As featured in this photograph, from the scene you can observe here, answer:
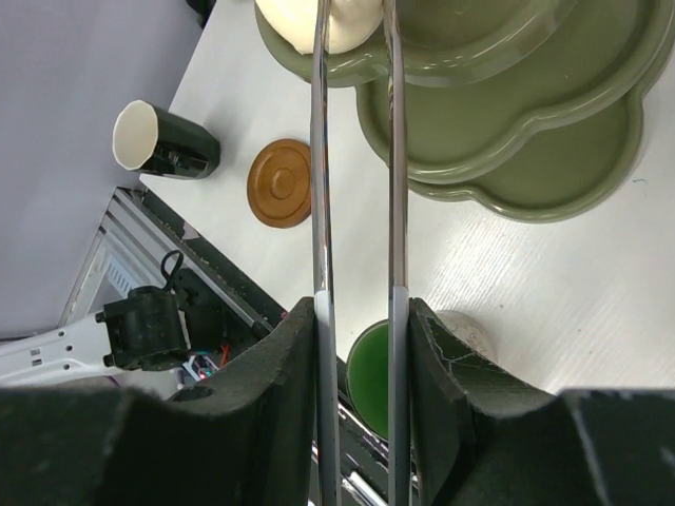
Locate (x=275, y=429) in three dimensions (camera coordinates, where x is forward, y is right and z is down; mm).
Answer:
(64, -8, 25)

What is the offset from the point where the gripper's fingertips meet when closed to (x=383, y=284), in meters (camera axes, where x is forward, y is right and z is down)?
(0.342, 0.042, 0.016)

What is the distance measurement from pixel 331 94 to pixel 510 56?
0.373m

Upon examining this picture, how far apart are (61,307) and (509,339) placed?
743mm

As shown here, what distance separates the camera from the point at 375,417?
37.3 cm

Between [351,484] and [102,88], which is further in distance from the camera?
[102,88]

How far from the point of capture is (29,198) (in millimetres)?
671

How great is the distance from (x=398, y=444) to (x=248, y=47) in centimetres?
61.7

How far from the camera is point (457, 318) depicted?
41.5 centimetres

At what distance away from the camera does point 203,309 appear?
581mm

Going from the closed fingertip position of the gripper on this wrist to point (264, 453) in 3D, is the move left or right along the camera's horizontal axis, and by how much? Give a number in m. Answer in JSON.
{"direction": "left", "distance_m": 0.018}

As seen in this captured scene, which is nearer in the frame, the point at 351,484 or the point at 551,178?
the point at 551,178

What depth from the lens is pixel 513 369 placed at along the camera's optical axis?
0.412 m

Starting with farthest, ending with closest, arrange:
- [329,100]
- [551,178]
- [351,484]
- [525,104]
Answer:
[329,100] → [351,484] → [551,178] → [525,104]

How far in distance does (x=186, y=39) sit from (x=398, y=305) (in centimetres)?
71.4

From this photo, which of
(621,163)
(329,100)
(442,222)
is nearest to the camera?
(621,163)

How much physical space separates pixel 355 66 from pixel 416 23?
3.5 centimetres

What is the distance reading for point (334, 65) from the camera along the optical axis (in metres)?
0.232

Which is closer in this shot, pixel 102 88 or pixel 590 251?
pixel 590 251

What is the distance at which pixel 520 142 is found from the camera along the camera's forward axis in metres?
0.295

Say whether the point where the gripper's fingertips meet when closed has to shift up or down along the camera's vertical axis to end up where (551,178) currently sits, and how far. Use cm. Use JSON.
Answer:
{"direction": "up", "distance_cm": 8.5}

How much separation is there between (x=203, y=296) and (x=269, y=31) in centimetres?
43.5

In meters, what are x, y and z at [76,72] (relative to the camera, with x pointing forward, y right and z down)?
(0.624, -0.344, -0.239)

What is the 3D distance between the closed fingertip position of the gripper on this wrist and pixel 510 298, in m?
0.311

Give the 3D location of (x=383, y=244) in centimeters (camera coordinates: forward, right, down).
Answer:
(49.4, 5.1, -1.0)

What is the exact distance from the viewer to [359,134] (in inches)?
20.42

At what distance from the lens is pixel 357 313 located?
0.506m
